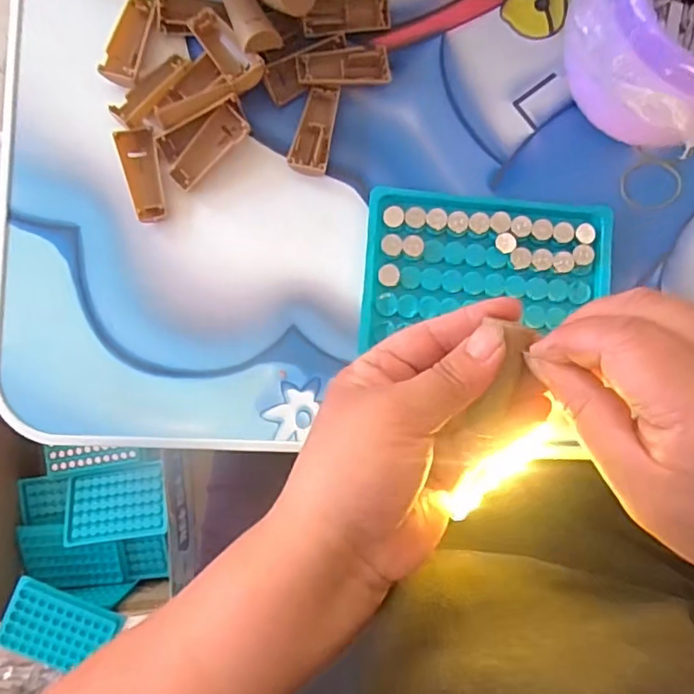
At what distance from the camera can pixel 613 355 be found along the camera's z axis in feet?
0.634

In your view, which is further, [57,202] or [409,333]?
[57,202]

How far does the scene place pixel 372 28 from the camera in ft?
1.037

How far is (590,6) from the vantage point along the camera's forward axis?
0.254 metres

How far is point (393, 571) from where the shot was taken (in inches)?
8.73

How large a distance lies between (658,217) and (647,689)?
0.237 m

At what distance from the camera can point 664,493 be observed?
0.195 meters

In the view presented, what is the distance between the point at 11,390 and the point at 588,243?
32.1cm

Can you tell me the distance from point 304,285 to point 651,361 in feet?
0.588

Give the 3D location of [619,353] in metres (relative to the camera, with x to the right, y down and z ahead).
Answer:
(0.092, 0.002, 0.192)

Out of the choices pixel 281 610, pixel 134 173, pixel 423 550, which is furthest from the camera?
pixel 134 173

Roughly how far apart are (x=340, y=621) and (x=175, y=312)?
0.592ft

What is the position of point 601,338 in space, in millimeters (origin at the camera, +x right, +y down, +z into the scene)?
(88, -3, 196)

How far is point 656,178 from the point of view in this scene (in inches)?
12.47

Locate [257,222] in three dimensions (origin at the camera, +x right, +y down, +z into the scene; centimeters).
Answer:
(-5.0, -6.9, 31.3)

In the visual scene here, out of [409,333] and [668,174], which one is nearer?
[409,333]

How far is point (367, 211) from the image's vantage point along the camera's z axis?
0.308 meters

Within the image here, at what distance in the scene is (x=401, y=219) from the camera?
307 millimetres

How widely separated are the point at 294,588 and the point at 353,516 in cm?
3.3

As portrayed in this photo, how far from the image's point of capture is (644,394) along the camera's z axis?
186 millimetres

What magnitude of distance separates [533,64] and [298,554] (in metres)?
0.289

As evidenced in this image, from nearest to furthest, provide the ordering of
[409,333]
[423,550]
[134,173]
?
[423,550] → [409,333] → [134,173]

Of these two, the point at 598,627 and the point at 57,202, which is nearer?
the point at 598,627
